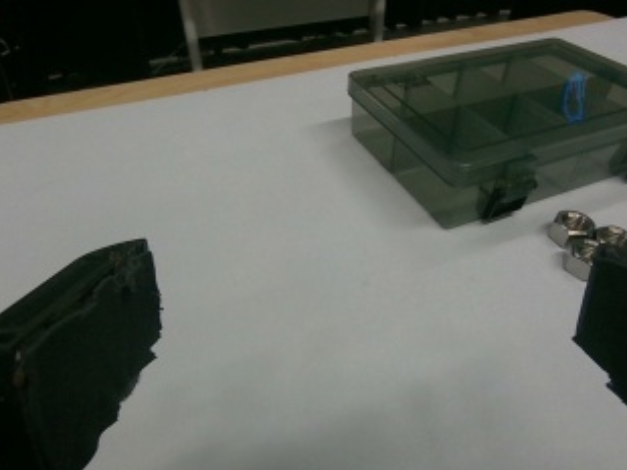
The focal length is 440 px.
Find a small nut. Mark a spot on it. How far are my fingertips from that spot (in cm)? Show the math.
Where the fingertips would meet: at (362, 272), depth ≈ 11.4 cm
Small nut: at (571, 227), depth ≈ 24.3 cm
Ahead = object depth - fingertip depth = 24.3 - 11.4 = 12.9 cm
Right of the fingertips ≈ 12.7 cm
Down from the fingertips ≈ -1.6 cm
Distance = sqrt(ahead^2 + right^2 + down^2) = sqrt(12.9^2 + 12.7^2 + (-1.6)^2) = 18.2 cm
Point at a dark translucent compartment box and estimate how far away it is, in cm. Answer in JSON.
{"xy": [476, 144], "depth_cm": 24.2}
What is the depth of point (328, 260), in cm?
24.1
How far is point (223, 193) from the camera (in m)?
0.285
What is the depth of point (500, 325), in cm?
20.8
